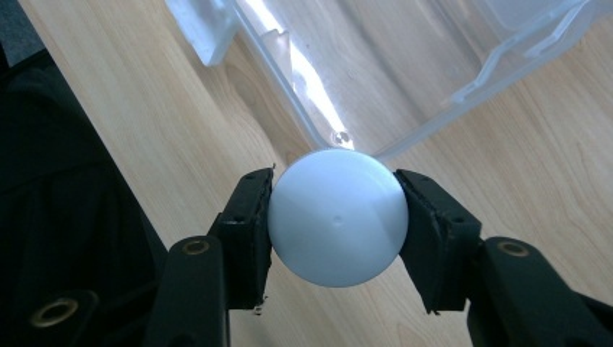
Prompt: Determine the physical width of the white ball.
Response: approximately 1.5in

